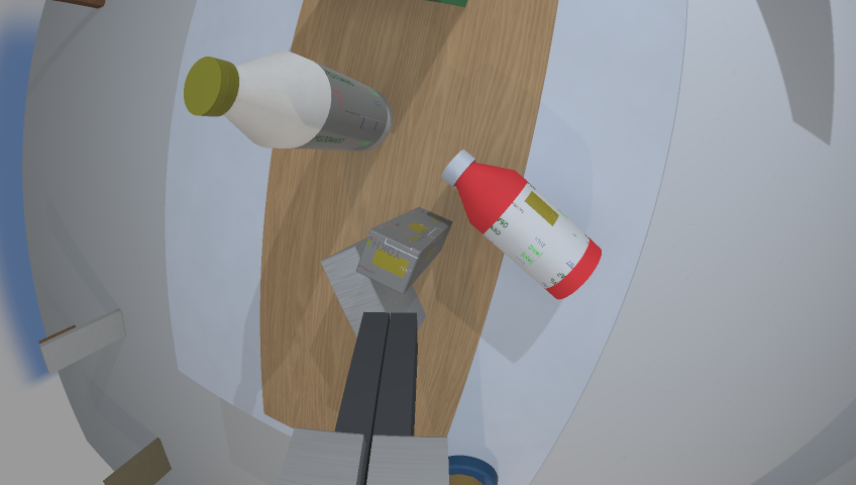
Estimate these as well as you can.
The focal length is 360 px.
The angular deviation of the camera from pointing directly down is 19°.
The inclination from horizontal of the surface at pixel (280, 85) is 65°.
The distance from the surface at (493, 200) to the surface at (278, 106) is 16 centimeters.
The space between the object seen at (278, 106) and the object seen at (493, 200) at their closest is 7 centimeters.
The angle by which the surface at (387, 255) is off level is 0°.
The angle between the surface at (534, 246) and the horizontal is 8°.
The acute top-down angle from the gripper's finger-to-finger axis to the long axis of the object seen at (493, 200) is 39°.
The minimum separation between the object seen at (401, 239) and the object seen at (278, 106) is 7 centimeters.
